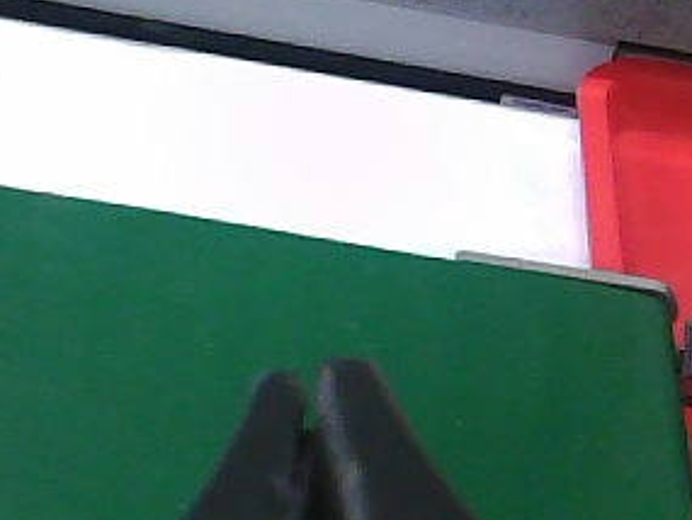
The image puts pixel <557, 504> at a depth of 35.6 centimetres.
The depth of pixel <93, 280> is 38.8 centimetres.
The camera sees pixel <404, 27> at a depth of 55.2 centimetres.
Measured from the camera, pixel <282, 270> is 39.9 centimetres away.
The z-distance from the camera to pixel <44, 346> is 37.0 centimetres.
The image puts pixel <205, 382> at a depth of 36.8 centimetres.
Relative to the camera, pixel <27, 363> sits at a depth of 36.5 centimetres.
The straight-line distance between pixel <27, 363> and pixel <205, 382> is 5.4 centimetres.
